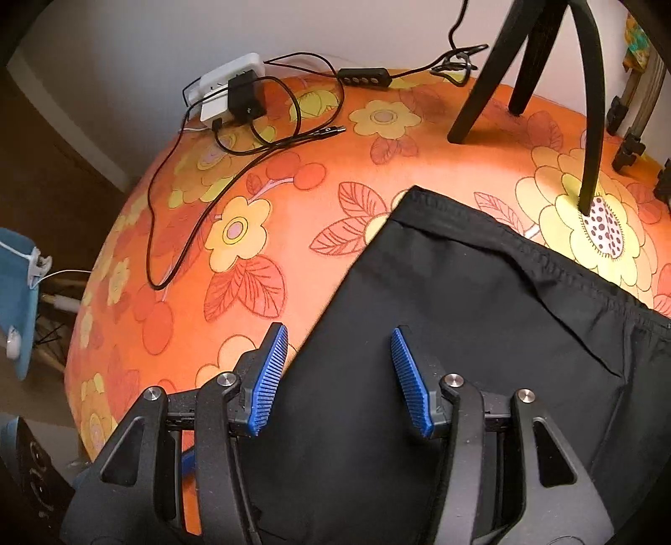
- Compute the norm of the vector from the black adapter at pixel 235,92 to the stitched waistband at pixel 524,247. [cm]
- about 34.6 centimeters
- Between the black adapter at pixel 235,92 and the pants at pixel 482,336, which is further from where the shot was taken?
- the black adapter
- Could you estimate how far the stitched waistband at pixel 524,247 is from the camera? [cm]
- about 12.6 centimeters
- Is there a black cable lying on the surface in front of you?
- Yes, a black cable lies looped on the surface.
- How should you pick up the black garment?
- Pinch a fold of fabric and lift gently.
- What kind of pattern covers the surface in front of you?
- It has a floral pattern with yellow flowers and red leaves on an orange background.
